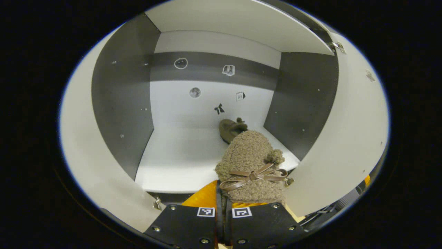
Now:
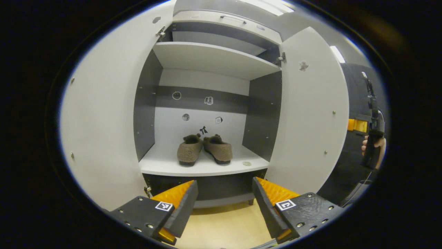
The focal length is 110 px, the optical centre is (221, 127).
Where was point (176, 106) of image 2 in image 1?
[181, 78]
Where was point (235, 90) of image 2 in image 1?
[263, 60]
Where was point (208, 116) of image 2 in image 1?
[226, 90]
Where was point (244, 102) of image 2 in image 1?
[273, 76]
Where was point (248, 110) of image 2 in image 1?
[277, 86]
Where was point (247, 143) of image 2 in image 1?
[270, 127]
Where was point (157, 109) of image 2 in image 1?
[153, 85]
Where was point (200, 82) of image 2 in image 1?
[216, 44]
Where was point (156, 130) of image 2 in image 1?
[154, 113]
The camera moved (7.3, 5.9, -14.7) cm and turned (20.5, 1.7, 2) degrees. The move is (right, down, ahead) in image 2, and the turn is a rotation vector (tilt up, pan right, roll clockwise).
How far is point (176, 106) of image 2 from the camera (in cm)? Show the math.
Match in image 1: (181, 78)
Lens distortion: too large to triangulate
Depth ≈ 50.9 cm
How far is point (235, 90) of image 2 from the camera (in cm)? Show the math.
Match in image 1: (263, 60)
Lens distortion: too large to triangulate
Depth ≈ 57.7 cm
